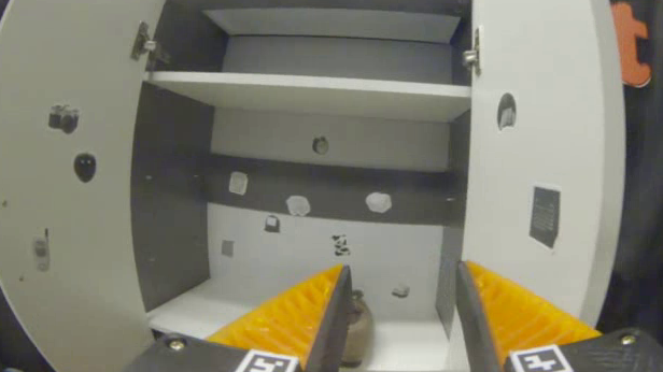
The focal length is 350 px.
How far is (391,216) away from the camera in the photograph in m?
0.666

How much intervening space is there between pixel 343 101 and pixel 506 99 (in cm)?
28.3

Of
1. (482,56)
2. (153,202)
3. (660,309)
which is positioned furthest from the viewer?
(660,309)

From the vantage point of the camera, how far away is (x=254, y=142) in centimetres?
69.9

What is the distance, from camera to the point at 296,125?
685 mm

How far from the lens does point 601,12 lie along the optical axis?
4.77 inches

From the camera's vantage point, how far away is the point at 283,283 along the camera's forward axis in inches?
27.91

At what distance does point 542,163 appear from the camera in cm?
19.7

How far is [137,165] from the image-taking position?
0.478 m

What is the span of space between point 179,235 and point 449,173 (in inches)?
20.95

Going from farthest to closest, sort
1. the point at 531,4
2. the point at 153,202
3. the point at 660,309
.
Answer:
the point at 660,309 → the point at 153,202 → the point at 531,4

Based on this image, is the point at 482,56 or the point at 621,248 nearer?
the point at 482,56

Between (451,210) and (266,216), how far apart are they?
14.36 inches

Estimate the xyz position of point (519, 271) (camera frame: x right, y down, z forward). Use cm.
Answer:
(13.2, 7.8, 22.2)

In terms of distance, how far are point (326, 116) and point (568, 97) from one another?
0.546 metres

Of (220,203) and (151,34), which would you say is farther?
(220,203)

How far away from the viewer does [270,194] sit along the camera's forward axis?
0.700 m

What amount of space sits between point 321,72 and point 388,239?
401 millimetres

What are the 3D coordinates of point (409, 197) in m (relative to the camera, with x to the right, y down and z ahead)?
(0.150, 0.027, 0.658)

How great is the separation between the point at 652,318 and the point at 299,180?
1130mm

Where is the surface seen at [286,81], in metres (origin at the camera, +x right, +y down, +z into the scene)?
(-0.061, -0.150, 0.426)

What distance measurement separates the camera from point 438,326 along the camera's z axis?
1.896 ft

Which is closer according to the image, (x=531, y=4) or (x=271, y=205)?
(x=531, y=4)
